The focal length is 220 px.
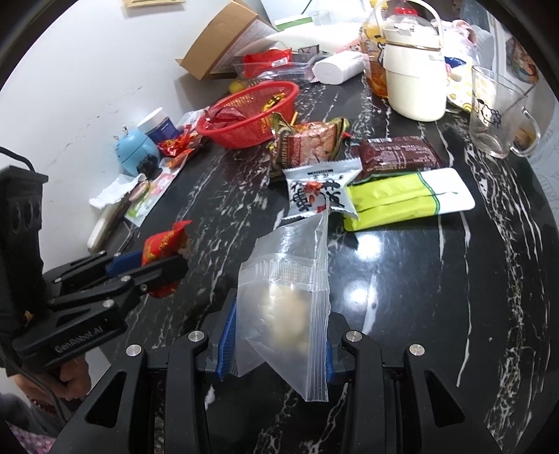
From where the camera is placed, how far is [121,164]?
15.07 inches

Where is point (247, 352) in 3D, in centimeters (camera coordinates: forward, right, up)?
(8.4, -1.2, -5.0)

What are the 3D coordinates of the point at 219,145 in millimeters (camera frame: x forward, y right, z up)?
(357, -102, 169)

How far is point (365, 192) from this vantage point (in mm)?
187

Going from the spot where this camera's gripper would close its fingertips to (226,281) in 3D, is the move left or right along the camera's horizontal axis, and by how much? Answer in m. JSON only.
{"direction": "left", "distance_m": 0.047}

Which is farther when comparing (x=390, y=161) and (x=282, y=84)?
(x=282, y=84)

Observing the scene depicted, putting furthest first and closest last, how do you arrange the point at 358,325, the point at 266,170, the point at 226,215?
the point at 266,170
the point at 226,215
the point at 358,325

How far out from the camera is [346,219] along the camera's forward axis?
0.18 meters

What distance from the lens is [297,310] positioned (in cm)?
8.4

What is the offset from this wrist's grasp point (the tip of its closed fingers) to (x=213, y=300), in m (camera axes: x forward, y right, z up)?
(0.057, -0.057, -0.020)

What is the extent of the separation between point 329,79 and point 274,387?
54.4 centimetres

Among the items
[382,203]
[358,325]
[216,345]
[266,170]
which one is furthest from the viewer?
[266,170]

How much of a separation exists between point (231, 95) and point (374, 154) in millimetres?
313

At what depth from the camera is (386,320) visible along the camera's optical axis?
0.13m

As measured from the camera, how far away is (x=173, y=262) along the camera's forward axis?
13.9 centimetres

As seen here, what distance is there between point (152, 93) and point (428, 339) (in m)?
0.69

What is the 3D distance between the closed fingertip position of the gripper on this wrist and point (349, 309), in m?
0.06

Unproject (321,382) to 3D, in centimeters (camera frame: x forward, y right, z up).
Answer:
(6.6, 1.7, -5.4)

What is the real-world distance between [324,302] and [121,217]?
43.3 cm

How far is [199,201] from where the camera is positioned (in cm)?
27.8

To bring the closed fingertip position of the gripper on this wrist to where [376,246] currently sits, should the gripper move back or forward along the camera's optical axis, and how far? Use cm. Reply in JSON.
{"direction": "forward", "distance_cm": 3.4}

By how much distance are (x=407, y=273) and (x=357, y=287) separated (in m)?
0.04

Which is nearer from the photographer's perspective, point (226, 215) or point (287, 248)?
point (287, 248)

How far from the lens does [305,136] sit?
7.28 inches

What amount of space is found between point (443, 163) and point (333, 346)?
24.2 centimetres

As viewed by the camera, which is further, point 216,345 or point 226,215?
point 226,215

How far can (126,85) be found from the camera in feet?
1.07
